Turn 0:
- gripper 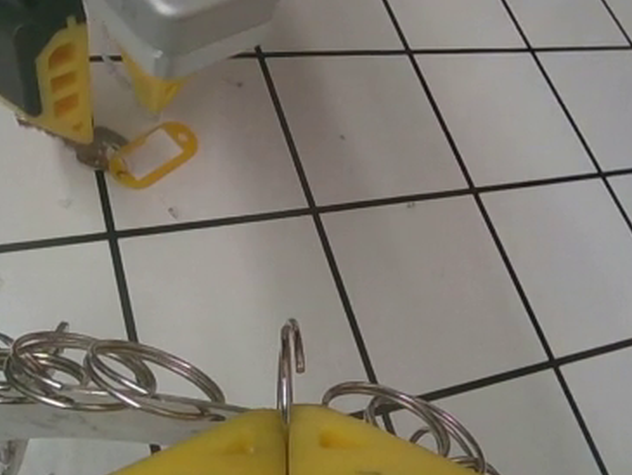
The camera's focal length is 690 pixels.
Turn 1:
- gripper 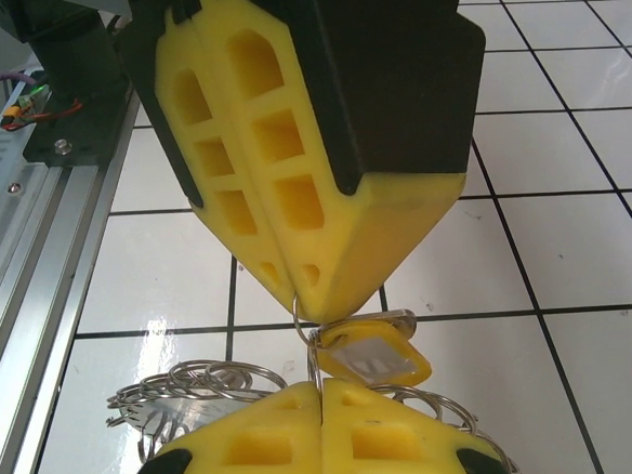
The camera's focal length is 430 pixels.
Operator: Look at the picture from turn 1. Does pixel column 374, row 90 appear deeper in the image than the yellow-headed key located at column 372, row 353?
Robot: nope
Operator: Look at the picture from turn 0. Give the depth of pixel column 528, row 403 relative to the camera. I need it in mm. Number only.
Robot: 334
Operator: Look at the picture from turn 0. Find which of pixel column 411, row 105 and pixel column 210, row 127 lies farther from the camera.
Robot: pixel column 411, row 105
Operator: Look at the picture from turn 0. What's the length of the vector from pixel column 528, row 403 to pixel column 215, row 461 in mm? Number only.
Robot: 286
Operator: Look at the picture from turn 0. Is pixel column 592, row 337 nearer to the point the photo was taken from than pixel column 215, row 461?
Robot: nope
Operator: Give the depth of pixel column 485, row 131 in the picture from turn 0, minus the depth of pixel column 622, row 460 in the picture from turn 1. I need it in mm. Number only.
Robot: 186
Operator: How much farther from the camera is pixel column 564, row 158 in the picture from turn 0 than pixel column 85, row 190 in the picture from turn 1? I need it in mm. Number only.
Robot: 85
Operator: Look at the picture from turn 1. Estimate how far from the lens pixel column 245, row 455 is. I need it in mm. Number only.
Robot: 71
